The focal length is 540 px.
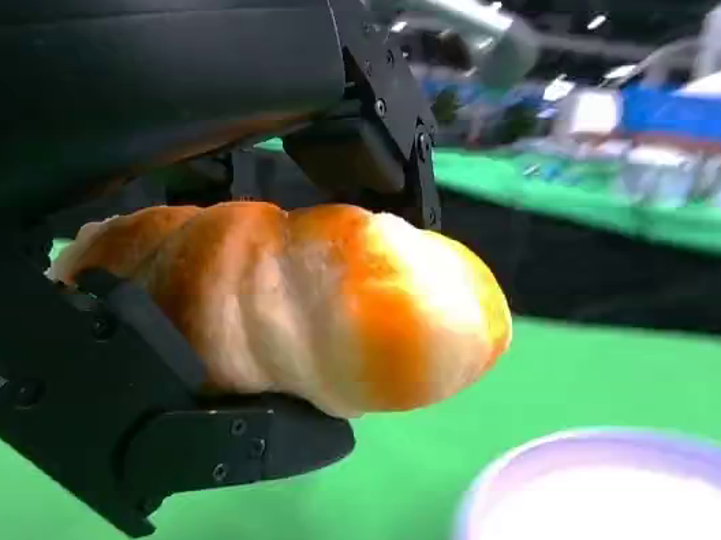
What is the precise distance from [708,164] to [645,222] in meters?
0.160

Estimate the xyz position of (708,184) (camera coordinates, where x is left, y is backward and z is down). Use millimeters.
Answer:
(-533, -819, -132)

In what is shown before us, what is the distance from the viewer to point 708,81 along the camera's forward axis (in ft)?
2.823

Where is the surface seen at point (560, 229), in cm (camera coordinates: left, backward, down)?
(-29.9, -80.7, -6.1)

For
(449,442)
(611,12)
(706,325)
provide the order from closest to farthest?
(449,442), (706,325), (611,12)

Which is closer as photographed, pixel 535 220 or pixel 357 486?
pixel 357 486

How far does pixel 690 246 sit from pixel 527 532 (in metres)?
0.714

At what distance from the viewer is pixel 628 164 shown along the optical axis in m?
0.795

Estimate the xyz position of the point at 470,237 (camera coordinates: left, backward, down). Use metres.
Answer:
(-0.169, -0.831, -0.050)

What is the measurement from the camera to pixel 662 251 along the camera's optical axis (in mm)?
781

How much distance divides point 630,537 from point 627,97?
79.4cm

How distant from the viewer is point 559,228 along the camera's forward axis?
31.76 inches

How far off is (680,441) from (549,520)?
0.081m

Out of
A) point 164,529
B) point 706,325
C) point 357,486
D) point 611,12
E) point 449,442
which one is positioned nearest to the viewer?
point 164,529

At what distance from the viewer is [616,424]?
1.046 feet

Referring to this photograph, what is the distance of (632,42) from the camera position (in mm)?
4470

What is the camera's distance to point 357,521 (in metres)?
0.216

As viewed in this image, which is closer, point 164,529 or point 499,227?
point 164,529

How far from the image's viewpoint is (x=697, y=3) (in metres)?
4.327

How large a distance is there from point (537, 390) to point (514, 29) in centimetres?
119.8

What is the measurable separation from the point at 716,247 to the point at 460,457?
68.8 centimetres

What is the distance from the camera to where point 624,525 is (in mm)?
222

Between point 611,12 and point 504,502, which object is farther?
point 611,12
